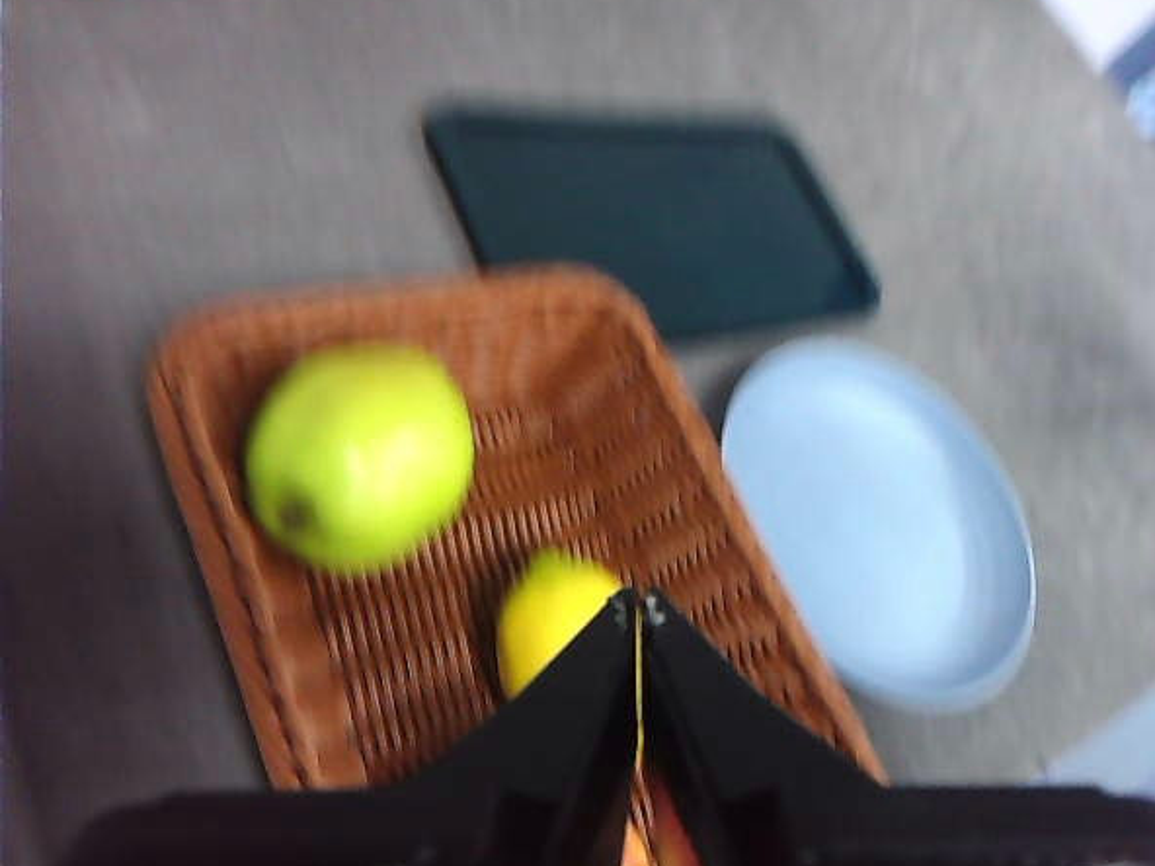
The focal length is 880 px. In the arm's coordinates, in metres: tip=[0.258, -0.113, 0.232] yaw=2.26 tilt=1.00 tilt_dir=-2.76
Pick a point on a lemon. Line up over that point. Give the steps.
Lemon: at (547, 617)
Where the gripper would land: (359, 844)
Gap right in the picture ≈ 0.041 m
Gap up in the picture ≈ 0.066 m
Picture right, in the arm's axes = (cos(yaw), sin(yaw)) = (cos(2.26), sin(2.26)) = (-0.636, 0.772)
Picture up, in the arm's axes = (-sin(yaw), cos(yaw)) = (-0.772, -0.636)
Move = gap right × picture right + gap up × picture up = 0.041 × (-0.636, 0.772) + 0.066 × (-0.772, -0.636) = (-0.077, -0.010) m
Target = tip + move = (0.258, -0.113) + (-0.077, -0.010) = (0.181, -0.123) m
Length of the move = √((-0.077)² + (-0.010)²) = 0.078 m
Lined up before moving (within 0.02 m)? 0.078 ≥ 0.02, so no
